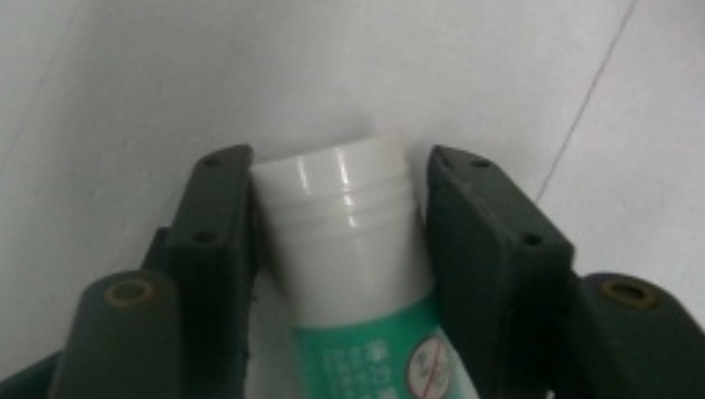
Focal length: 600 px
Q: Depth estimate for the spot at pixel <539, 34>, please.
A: 4.4 inches
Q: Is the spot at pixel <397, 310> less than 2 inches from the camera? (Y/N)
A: N
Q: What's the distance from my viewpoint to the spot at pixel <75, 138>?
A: 4.1 inches
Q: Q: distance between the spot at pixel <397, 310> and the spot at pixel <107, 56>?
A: 2.7 inches
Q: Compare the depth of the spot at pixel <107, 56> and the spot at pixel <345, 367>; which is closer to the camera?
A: The spot at pixel <345, 367>
